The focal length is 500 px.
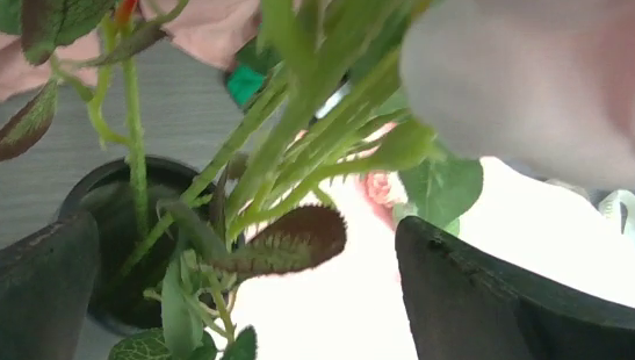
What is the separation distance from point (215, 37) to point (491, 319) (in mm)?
429

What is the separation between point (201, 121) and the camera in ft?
1.47

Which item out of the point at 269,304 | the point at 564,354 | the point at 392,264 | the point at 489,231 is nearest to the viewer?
the point at 564,354

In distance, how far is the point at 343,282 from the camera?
462mm

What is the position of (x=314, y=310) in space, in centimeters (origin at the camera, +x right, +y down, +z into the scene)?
(-0.4, 11.1, 43.4)

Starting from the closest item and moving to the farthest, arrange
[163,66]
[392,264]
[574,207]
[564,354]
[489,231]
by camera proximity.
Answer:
[564,354] → [163,66] → [392,264] → [489,231] → [574,207]

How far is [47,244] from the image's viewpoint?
0.359ft

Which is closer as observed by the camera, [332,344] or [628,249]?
[332,344]

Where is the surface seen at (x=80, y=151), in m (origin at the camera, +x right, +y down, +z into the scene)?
(-0.189, -0.022, 0.379)

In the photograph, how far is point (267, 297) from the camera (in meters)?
0.41

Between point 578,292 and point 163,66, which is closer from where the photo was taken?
point 578,292

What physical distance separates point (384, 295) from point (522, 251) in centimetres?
20.6

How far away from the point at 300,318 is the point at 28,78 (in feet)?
0.96

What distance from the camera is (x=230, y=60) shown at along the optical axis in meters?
0.48

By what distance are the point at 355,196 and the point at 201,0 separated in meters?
0.24

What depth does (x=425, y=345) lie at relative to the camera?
0.426 ft

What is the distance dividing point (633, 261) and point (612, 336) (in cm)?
70.5

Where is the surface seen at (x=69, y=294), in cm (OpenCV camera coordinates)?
(-6.3, 2.9, 12.0)

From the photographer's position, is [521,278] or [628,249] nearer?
[521,278]

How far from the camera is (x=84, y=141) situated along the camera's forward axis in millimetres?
384

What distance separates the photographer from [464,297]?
106 millimetres

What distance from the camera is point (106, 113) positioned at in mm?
400

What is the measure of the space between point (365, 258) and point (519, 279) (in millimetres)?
390
